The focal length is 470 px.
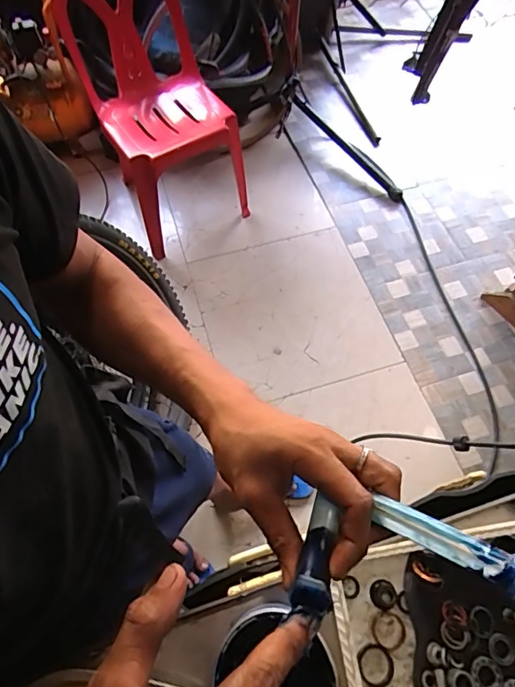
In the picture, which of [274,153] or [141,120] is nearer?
[141,120]

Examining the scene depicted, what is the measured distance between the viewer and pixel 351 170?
1.919 meters

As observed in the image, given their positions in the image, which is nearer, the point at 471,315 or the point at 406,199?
the point at 471,315

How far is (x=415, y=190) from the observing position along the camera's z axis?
6.172 feet

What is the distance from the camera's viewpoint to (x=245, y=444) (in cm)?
32.4

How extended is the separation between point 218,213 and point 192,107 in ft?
1.405

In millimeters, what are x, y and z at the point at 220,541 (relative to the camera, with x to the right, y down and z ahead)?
(-104, 546, 1343)

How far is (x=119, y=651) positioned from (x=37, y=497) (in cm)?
11.4

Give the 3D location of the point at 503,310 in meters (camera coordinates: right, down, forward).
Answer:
(0.835, -0.116, 1.604)

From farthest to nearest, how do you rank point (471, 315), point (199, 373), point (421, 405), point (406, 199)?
point (406, 199) > point (471, 315) > point (421, 405) > point (199, 373)

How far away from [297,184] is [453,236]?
2.108ft

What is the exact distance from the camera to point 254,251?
5.682 ft

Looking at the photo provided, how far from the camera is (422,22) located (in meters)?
2.333

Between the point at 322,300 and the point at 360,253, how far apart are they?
0.895 ft

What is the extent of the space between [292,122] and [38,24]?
1.025 m

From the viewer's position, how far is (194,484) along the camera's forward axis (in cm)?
74.3

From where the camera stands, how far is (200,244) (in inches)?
72.44

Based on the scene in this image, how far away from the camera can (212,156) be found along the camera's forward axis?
6.052 feet

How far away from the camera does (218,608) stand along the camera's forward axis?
508 mm

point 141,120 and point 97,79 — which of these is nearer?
point 141,120

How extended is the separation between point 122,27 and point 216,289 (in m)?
0.887

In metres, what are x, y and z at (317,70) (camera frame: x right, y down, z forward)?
(0.288, -1.314, 2.190)

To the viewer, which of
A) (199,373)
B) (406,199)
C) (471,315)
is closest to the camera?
(199,373)
